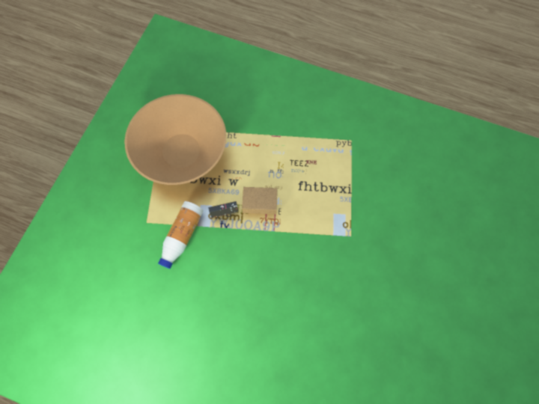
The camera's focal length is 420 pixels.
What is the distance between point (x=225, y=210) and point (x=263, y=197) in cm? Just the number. 9.1
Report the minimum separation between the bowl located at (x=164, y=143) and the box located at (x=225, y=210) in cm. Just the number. 6.7
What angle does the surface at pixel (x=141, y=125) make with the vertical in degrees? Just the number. 44
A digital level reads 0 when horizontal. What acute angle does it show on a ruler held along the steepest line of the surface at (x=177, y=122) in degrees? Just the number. 44
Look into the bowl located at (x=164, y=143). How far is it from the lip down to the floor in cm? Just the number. 6.7
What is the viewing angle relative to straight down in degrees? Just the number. 19
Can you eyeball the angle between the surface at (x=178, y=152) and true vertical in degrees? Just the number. 90
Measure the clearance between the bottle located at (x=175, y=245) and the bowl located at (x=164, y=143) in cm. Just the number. 4.3
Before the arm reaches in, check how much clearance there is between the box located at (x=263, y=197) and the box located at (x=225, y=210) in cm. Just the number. 1.0
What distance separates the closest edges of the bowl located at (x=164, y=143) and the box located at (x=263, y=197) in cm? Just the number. 8.1
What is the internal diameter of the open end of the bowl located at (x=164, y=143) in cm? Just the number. 22.3
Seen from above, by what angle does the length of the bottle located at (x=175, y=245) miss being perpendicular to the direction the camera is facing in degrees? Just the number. 68
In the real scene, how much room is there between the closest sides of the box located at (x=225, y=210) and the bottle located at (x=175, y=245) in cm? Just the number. 1.4
